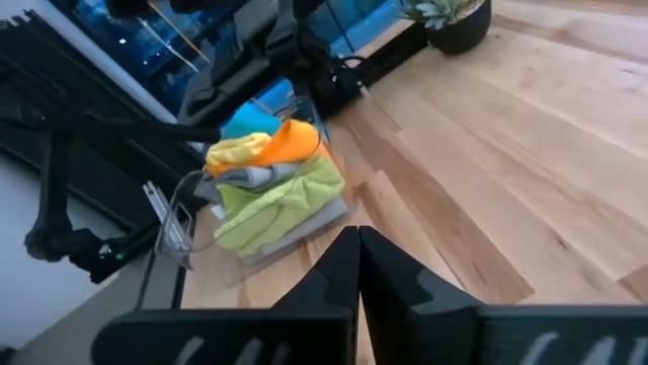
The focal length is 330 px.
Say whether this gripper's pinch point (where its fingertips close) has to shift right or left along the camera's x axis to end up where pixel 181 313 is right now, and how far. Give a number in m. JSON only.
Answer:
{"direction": "left", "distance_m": 0.026}

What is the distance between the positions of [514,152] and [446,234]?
11.4cm

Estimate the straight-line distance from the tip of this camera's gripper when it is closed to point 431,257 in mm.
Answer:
226

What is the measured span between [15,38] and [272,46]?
2.988m

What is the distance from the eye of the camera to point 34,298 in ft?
8.901

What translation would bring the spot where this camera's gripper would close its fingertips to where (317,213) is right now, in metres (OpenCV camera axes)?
(-0.026, 0.017, 0.288)

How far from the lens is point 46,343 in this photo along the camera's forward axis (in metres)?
2.726

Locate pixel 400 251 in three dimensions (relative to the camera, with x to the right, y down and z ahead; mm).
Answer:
(18, 17, 83)

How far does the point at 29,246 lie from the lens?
0.606 m

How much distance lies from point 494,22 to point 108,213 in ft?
9.595

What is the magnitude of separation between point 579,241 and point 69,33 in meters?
3.723

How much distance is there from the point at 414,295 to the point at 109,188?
2.963 meters

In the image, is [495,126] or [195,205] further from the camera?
[195,205]

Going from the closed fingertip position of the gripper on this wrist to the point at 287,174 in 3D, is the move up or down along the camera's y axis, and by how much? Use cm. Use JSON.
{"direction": "up", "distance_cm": 2.9}

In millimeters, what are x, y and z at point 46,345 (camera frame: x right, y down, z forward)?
(-2362, 1340, 2696)

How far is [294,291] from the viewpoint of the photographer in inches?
2.48

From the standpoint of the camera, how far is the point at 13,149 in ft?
7.562

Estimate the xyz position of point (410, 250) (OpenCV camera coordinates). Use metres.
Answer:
(0.081, 0.068, 0.329)

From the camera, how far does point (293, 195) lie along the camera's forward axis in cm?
37.3

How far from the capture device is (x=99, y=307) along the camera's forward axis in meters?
2.608

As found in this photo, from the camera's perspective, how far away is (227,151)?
0.423m

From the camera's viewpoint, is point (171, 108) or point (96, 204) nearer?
point (96, 204)

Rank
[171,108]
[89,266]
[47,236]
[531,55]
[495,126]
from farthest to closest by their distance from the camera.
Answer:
[171,108], [89,266], [47,236], [531,55], [495,126]

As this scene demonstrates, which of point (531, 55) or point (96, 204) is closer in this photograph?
point (531, 55)

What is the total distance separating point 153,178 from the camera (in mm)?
607

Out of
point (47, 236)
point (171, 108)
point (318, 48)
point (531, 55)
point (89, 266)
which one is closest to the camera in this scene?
point (531, 55)

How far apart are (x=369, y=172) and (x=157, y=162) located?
40.0cm
